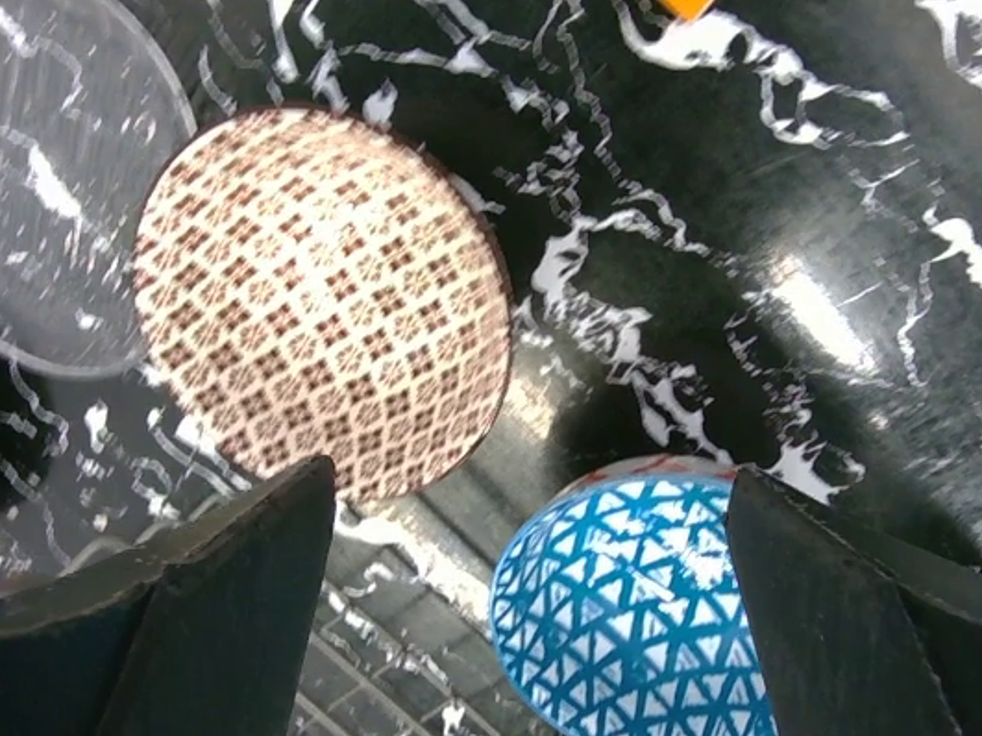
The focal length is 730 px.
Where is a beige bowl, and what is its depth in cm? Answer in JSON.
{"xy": [322, 287], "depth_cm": 19.6}
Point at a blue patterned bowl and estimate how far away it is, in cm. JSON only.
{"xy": [622, 635], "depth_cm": 24.3}
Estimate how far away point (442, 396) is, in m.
0.202
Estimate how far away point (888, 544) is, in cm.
9.8
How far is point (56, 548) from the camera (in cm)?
35.0
